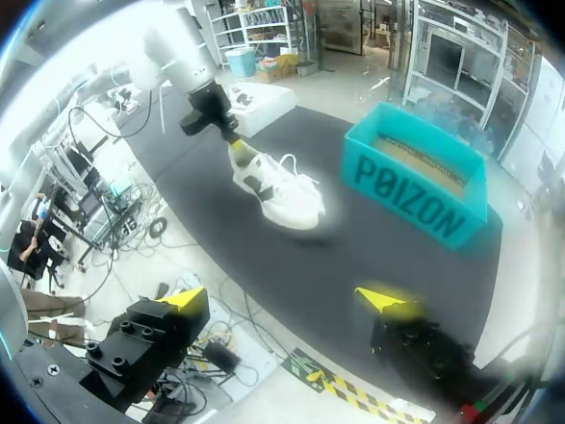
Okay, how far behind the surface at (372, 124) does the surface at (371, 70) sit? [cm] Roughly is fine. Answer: 259 centimeters
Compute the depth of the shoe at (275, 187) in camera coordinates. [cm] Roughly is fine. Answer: 44 centimeters
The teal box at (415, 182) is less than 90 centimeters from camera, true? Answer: yes
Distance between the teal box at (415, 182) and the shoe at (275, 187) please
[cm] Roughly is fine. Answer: 32 centimeters
